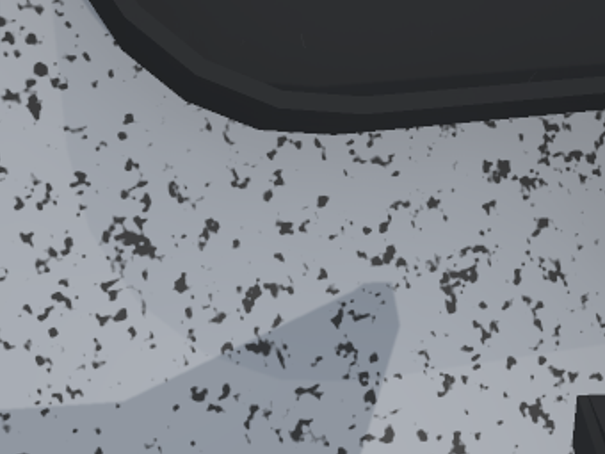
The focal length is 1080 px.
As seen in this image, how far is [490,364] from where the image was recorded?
0.604ft

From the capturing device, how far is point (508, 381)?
185 millimetres

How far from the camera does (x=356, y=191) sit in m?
0.182

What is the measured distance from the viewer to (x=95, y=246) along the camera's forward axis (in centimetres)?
17.3

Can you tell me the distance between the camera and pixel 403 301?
0.182m

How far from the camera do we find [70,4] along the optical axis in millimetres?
175

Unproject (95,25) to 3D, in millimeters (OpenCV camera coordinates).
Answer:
(-33, -33, 176)

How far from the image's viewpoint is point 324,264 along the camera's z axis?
0.591 ft

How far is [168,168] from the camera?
176 mm

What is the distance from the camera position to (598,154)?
0.626 feet
